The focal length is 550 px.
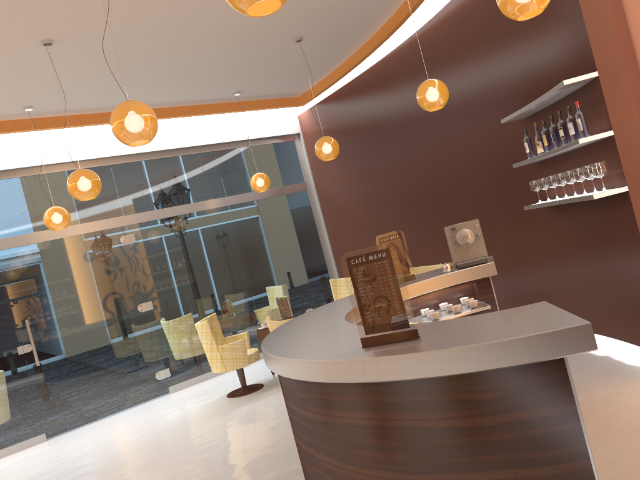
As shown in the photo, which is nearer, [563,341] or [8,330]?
[563,341]

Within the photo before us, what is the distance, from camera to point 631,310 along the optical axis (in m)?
4.49

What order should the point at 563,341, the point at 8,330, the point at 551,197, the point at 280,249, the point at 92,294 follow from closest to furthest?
the point at 563,341 → the point at 551,197 → the point at 8,330 → the point at 92,294 → the point at 280,249

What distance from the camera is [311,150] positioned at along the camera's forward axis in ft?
31.5

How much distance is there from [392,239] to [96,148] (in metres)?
5.18

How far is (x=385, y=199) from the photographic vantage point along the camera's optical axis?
826cm

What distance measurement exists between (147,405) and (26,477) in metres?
2.05

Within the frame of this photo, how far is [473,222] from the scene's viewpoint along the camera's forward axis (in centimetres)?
437

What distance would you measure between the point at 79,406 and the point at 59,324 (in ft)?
3.68

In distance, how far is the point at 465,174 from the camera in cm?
667

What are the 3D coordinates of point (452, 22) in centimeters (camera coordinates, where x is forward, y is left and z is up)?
(621, -148, 244)

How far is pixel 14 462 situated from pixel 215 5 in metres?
5.55

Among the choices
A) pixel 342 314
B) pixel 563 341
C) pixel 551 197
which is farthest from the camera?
pixel 551 197

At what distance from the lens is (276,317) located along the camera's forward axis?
356 inches

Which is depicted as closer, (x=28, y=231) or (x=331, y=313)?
(x=331, y=313)

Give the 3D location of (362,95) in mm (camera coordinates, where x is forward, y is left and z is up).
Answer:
(8172, -631, 2133)

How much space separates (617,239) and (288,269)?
18.7 feet

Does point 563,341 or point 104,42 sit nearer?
point 563,341

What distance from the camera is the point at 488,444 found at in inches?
79.6

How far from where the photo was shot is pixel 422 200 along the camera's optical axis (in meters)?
7.56

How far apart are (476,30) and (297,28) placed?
198 centimetres

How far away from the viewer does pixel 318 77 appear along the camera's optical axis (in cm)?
842

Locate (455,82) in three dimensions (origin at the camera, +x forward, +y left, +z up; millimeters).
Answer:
(6428, -1569, 1823)
